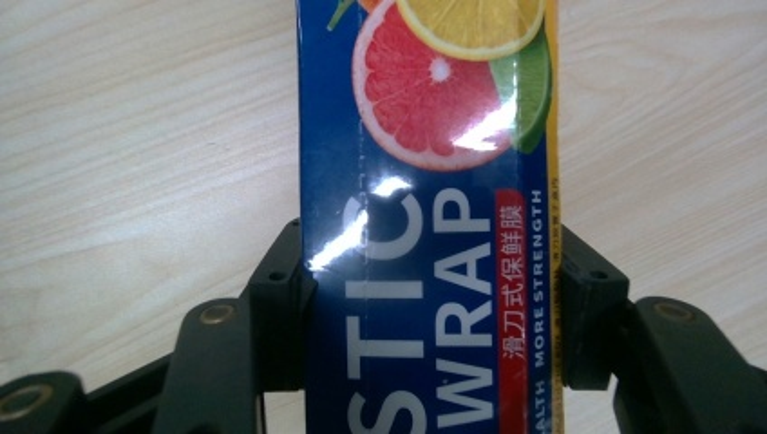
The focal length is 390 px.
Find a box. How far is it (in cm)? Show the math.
Position in the image: (429, 196)
Opposite edges: (301, 218), (557, 214)
Apparent size = sqrt((557 - 301)^2 + (218 - 214)^2) = 256 px
True size: about 4.2 cm
Depth = focal length * true size / apparent size = 390 * 4.2 / 256 = 6.4 cm
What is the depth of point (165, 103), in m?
0.165
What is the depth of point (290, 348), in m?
0.064
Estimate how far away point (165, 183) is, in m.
0.165
